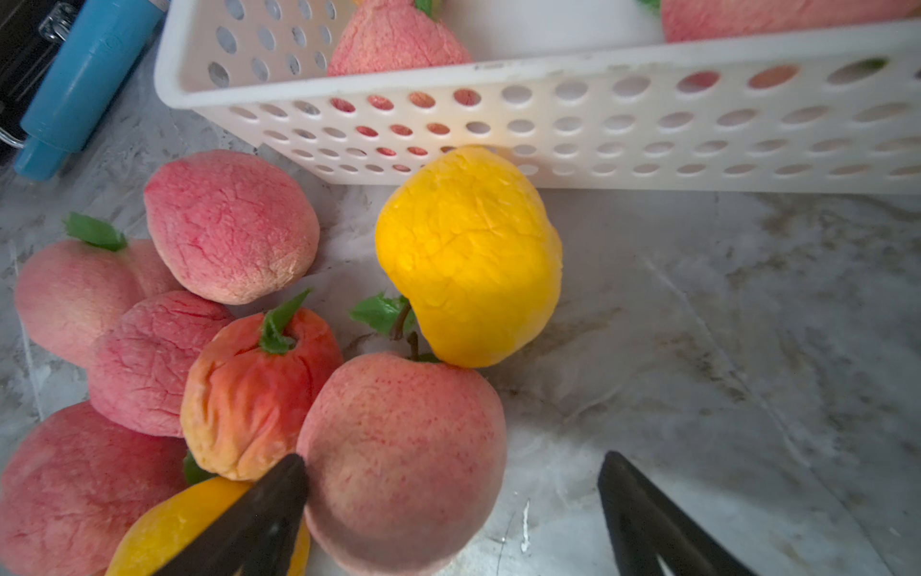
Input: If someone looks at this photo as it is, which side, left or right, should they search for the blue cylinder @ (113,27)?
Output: left
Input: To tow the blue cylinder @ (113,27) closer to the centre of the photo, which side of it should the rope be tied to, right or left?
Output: right
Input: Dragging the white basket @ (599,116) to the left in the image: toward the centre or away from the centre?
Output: toward the centre
